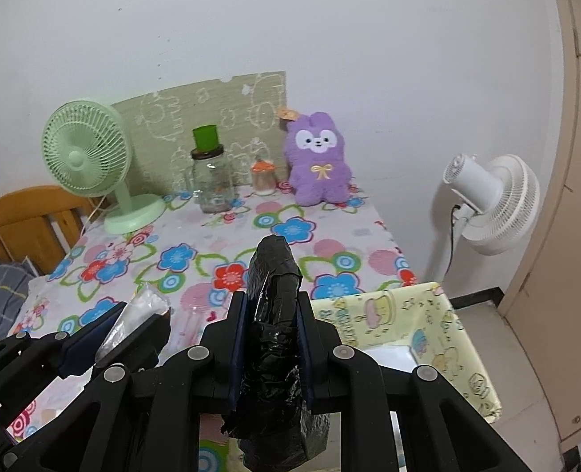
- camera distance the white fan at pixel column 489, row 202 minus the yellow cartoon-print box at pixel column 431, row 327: 324 millimeters.
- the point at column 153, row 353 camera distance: 105 millimeters.
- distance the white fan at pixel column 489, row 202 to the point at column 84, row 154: 914 millimeters.
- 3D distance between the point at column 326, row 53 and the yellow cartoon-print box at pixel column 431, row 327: 595 millimeters.
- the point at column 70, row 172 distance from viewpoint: 400 millimeters.
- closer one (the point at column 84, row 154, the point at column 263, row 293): The point at column 263, row 293.
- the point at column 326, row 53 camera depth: 533 millimeters.
